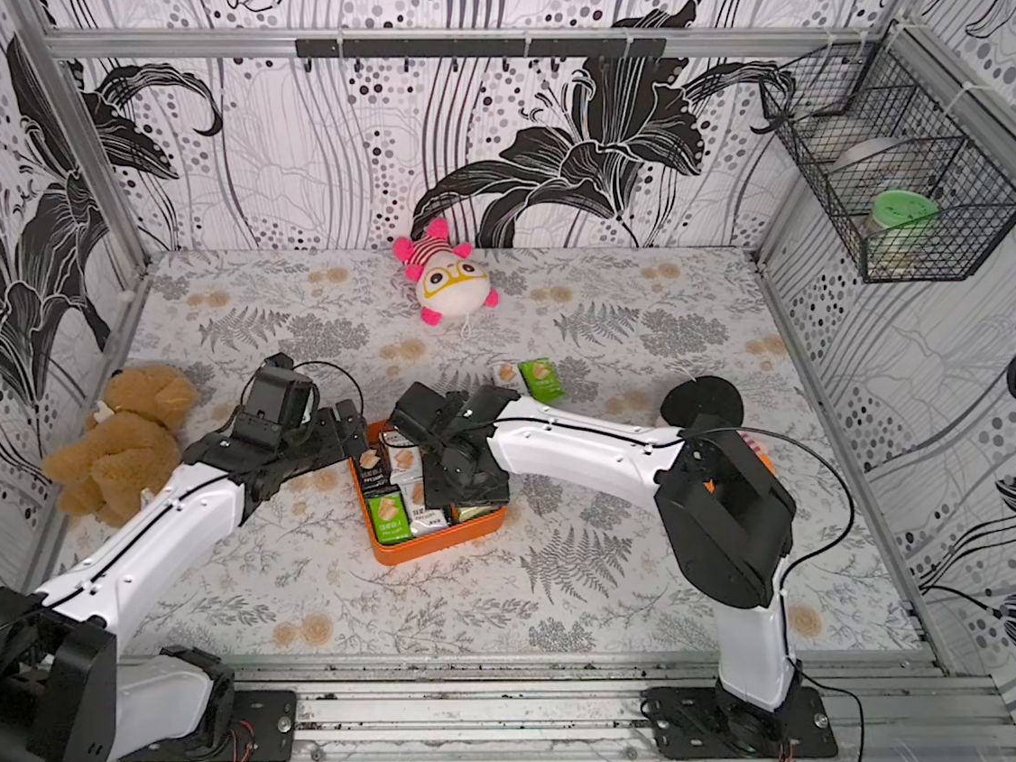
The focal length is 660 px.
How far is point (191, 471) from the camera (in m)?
0.584
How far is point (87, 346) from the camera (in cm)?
110.8
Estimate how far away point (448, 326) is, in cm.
112.4
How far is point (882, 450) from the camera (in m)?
0.969
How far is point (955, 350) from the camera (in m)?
0.843
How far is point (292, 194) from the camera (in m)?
1.174
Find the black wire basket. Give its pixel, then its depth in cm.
(916, 179), 82.5 cm
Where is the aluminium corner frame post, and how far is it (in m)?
(67, 105), 0.995 m
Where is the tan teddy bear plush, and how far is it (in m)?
(144, 404), 0.930 m
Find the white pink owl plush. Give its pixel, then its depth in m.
(447, 282), 1.098 m
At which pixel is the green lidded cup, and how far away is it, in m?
(899, 225), 0.734 m
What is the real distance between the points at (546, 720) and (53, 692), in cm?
56.7
